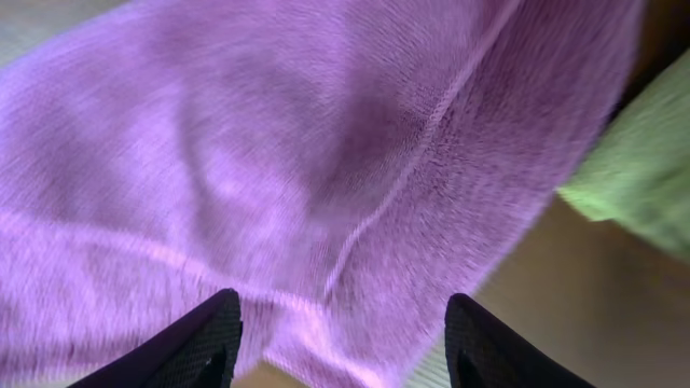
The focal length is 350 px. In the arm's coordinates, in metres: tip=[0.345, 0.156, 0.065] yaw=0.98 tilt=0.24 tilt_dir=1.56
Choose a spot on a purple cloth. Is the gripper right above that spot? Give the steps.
Purple cloth: at (307, 152)
Spot straight below the gripper: (309, 216)
Offset right in the image ≈ 0.000 m
Offset up in the image ≈ 0.031 m
Image right, in the arm's axes = (cos(yaw), sin(yaw)) = (cos(0.98), sin(0.98)) = (0.557, 0.830)
Image up, in the arm's axes = (-sin(yaw), cos(yaw)) = (-0.830, 0.557)
Move = offset right × image right + offset up × image up = 0.000 × (0.557, 0.830) + 0.031 × (-0.830, 0.557) = (-0.026, 0.017) m
Target = tip + move = (0.345, 0.156) + (-0.026, 0.017) = (0.319, 0.173) m
Distance to move = √((-0.026)² + 0.017²) = 0.031 m
Lined up (within 0.02 m)? 0.031 ≥ 0.02, so no
